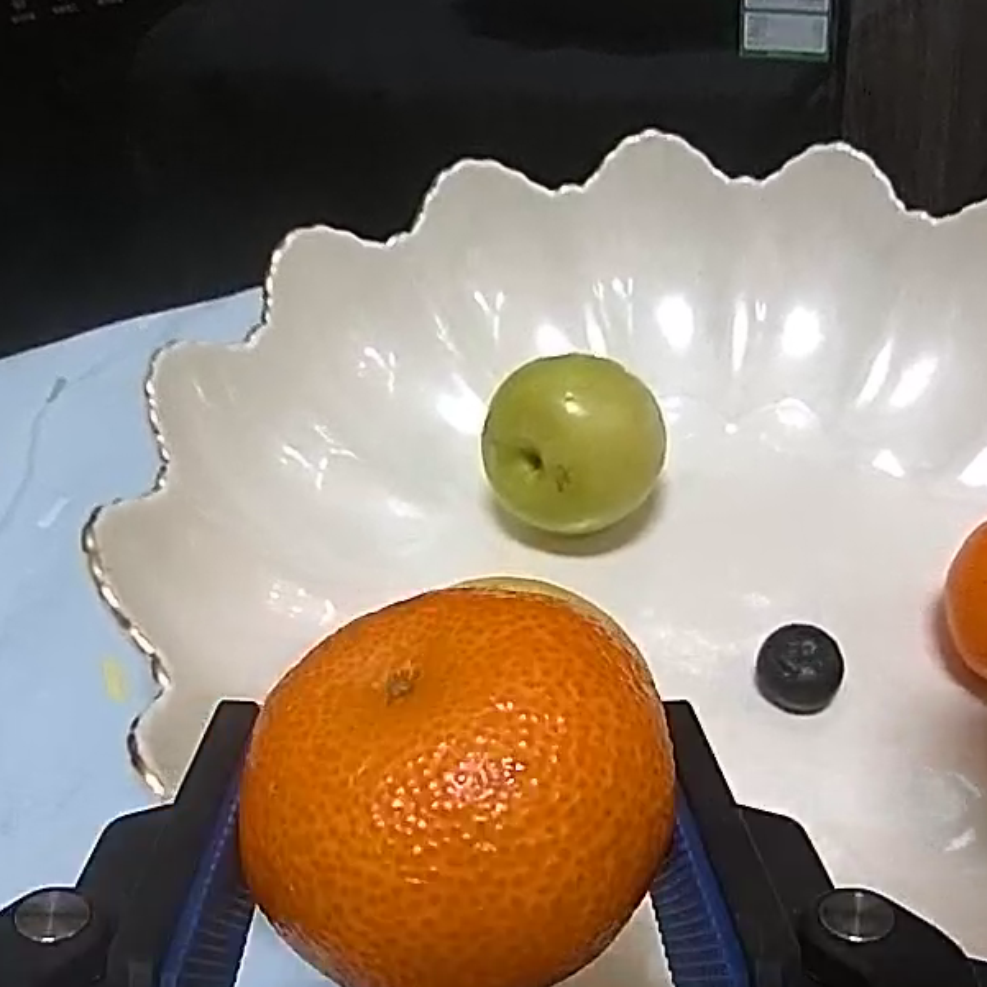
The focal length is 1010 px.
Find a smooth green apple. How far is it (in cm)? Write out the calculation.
Position in the image: (572, 442)
Edges: (557, 356), (590, 542)
Size in pixels = √((590 − 557)² + (542 − 356)²) = 189 px
True size ≈ 4.9 cm
Depth = focal length × true size / size in pixels = 1010 × 4.9 / 189 = 26.2 cm
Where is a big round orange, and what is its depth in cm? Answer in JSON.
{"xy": [457, 800], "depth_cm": 8.5}
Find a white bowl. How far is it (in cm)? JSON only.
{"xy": [794, 340], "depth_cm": 30.7}
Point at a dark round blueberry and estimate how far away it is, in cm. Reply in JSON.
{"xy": [797, 669], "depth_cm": 22.1}
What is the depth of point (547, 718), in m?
0.092
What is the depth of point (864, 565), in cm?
25.6
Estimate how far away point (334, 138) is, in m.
0.505
